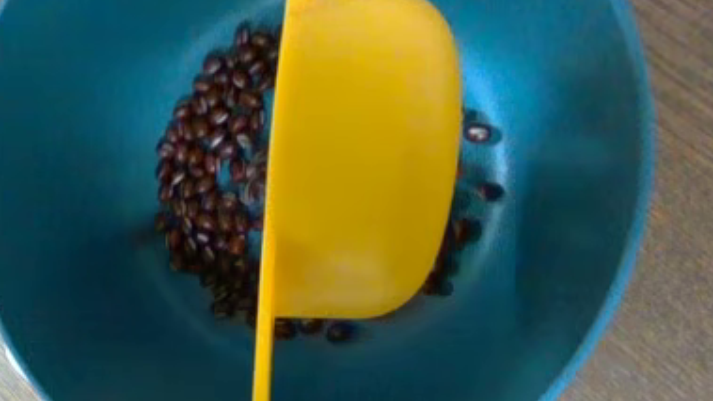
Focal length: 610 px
**Question:** Depth-wise, the point at (627, 29) or the point at (108, 223): which comes first?
**Answer:** the point at (627, 29)

**Question:** Which of the point at (2, 187) and the point at (205, 290) is at the greater distance from the camera?
**Answer:** the point at (205, 290)

**Question:** which is nearer, the point at (53, 140) or the point at (614, 95)
**Answer:** the point at (614, 95)

**Question:** Tell me the distance from the viewpoint to the point at (563, 347). In centimetres, please. No need to be exact.
**Answer:** 13 cm

**Question:** What's the straight distance from the point at (627, 29) over to the point at (563, 347)? In centimetres, please. No need to be exact.
**Answer:** 6 cm

**Question:** Between the point at (2, 187) and the point at (614, 95), how far is it? In centimetres, please. No need to be exact.
**Answer:** 16 cm

